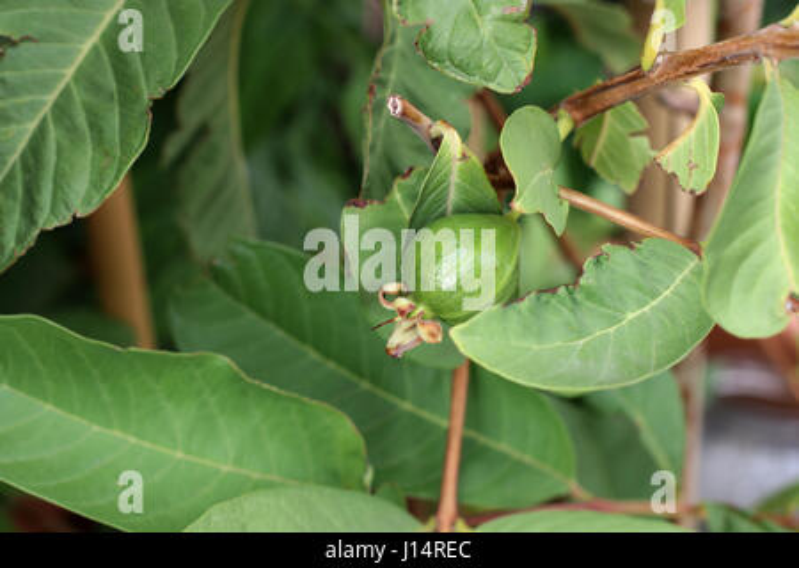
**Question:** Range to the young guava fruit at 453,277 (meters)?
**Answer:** 0.255 m

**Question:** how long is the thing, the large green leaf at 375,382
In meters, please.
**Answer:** 0.111 m

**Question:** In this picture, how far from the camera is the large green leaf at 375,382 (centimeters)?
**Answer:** 33.0 cm

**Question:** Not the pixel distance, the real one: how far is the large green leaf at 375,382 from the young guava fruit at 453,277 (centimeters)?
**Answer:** 8.2 cm

